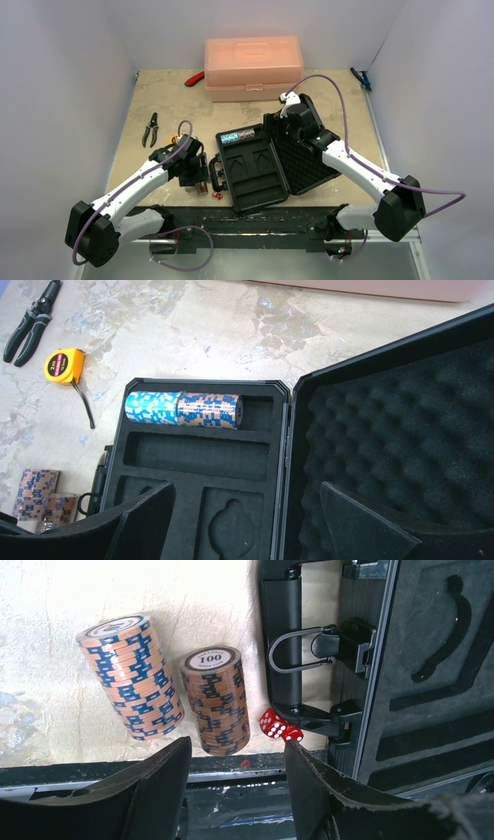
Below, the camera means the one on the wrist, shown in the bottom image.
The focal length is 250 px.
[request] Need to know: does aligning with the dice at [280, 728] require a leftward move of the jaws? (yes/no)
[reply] No
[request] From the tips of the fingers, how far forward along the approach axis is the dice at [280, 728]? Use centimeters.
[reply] 4.3
